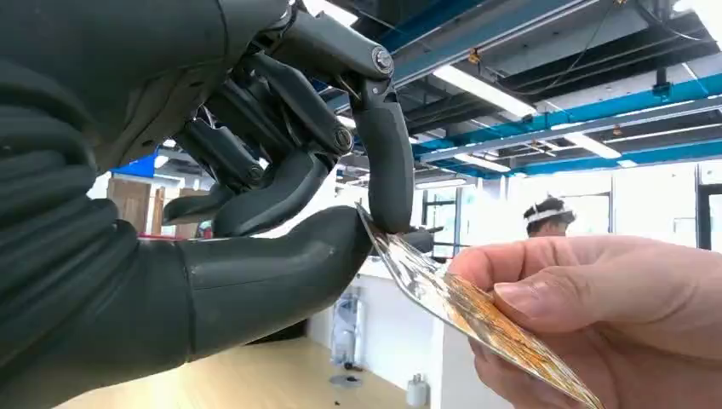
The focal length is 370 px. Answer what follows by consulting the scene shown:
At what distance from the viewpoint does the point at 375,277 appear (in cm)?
78.4

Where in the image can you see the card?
(464, 311)
